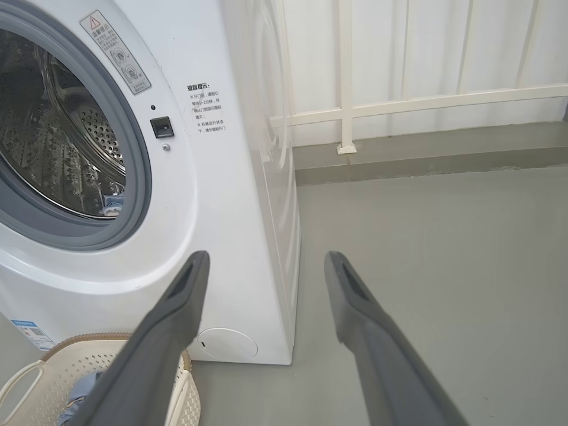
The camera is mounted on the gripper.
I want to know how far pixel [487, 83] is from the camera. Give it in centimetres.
100.5 cm.
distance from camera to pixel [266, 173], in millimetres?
360 mm.
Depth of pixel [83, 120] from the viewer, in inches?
23.2 in.
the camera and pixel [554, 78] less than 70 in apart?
Yep.
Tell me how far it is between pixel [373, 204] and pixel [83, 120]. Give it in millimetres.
817 mm.
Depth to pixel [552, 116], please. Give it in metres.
1.082 m.
